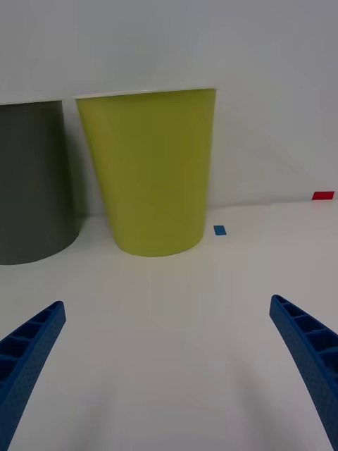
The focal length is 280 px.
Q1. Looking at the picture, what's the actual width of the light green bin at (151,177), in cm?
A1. Around 16.6cm, I'd say.

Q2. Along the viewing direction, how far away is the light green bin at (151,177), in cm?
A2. Close to 36.0cm.

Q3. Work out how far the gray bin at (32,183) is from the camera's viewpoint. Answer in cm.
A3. It's 38.6cm away.

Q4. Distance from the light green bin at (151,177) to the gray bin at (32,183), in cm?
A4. I get 17.1cm.

